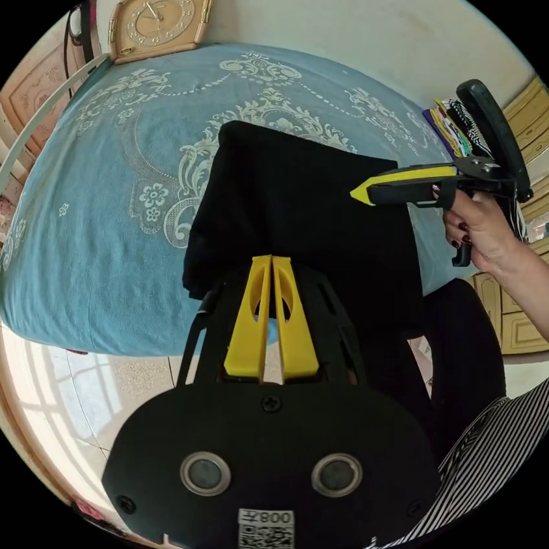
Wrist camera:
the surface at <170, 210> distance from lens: 7 inches
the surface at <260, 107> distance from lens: 10 inches
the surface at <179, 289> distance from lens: 7 inches
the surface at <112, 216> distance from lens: 6 inches
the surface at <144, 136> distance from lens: 7 inches
